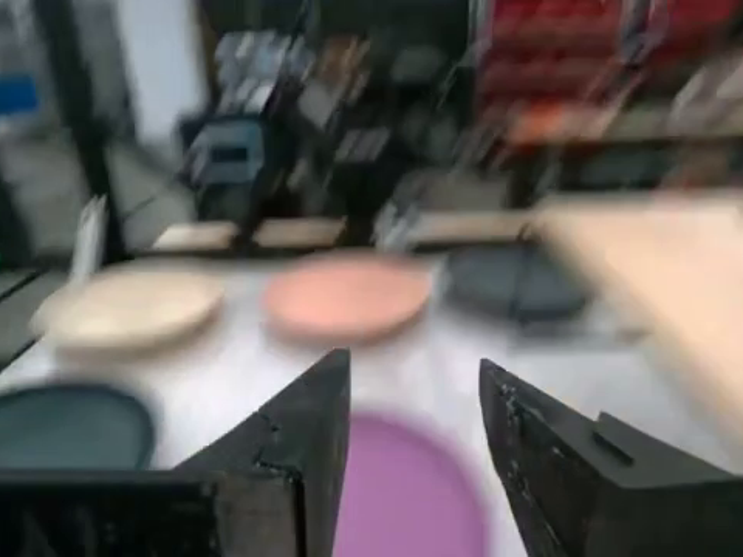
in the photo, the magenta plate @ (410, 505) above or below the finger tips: below
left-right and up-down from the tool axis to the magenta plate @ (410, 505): right by 0.9 inches, down by 7.5 inches
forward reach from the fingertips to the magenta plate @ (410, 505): 6.0 inches
